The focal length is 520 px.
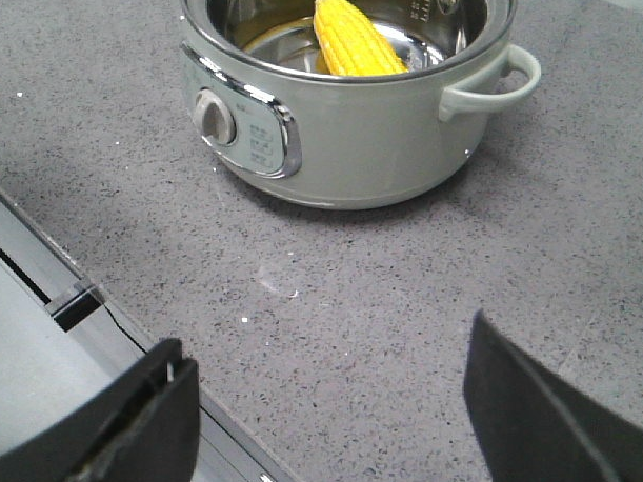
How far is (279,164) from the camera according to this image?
349mm

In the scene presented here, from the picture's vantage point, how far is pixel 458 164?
0.396 metres

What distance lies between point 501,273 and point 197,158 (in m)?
0.268

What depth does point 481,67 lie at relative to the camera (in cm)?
32.9

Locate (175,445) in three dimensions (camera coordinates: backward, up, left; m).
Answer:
(-0.102, -0.040, 0.028)

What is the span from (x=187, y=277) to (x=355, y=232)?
5.15 inches

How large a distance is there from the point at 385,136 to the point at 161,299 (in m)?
0.191

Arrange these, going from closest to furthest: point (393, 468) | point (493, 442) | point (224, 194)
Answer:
1. point (493, 442)
2. point (393, 468)
3. point (224, 194)

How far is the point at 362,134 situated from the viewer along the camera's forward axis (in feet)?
1.078

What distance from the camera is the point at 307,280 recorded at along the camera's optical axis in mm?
377

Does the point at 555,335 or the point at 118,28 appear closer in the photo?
the point at 555,335

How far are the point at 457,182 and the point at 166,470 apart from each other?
15.01 inches

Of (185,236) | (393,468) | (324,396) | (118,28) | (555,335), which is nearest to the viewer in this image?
(393,468)

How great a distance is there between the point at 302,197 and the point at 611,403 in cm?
23.9

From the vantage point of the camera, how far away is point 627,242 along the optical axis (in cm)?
40.3

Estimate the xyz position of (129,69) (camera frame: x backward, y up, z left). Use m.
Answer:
(-0.527, 0.174, 0.195)

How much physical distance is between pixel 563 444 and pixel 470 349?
39 mm

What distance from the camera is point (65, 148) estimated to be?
1.493ft

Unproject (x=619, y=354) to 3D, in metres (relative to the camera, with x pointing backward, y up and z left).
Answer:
(-0.347, -0.074, -0.196)

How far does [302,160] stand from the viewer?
34.5 cm

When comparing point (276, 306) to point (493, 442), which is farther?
point (276, 306)

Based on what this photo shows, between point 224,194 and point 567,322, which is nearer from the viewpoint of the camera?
point 567,322

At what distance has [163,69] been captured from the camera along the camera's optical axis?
0.528 meters
